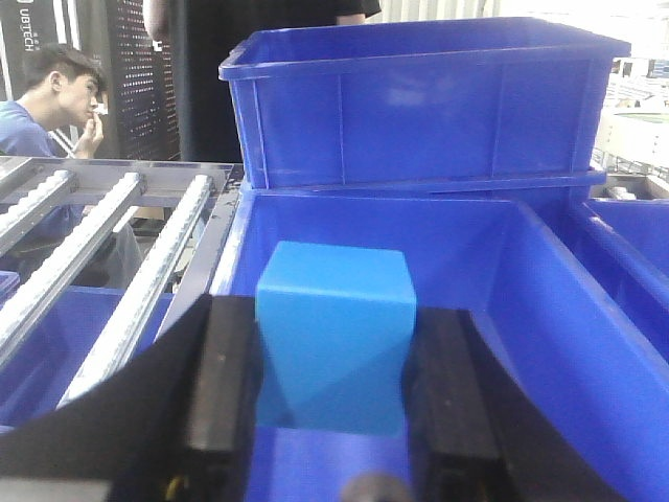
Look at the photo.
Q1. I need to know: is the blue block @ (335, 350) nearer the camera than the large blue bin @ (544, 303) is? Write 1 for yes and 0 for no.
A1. 1

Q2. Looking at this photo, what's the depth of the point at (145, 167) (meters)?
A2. 1.121 meters

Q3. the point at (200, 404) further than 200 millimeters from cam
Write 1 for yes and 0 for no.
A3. 0

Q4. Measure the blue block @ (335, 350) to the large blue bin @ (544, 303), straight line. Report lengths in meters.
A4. 0.490 meters

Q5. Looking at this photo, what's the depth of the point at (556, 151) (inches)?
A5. 25.3 inches

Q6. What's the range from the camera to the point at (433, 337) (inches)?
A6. 4.2 inches

